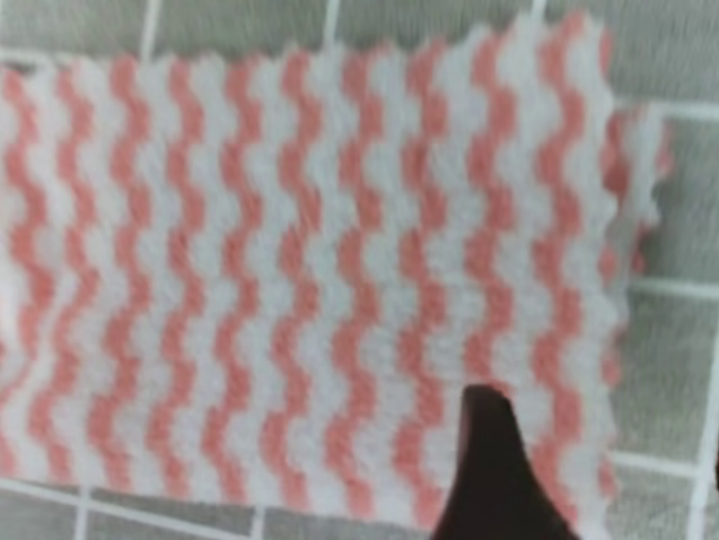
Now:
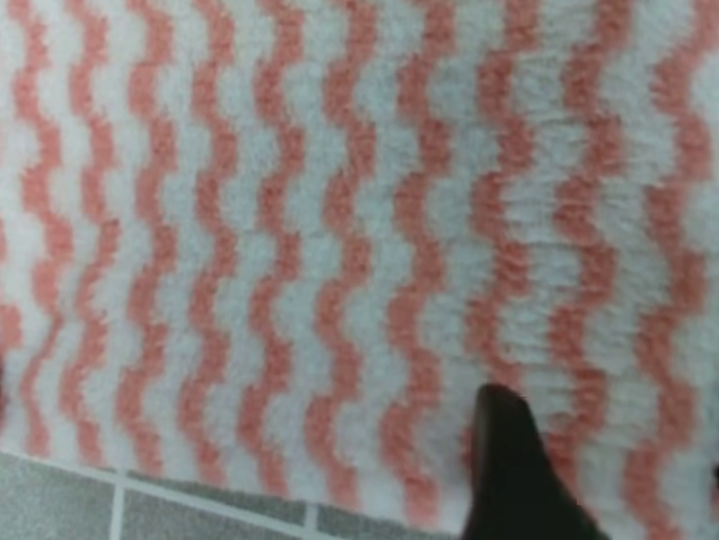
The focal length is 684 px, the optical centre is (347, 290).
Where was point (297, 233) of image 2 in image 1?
[256, 278]
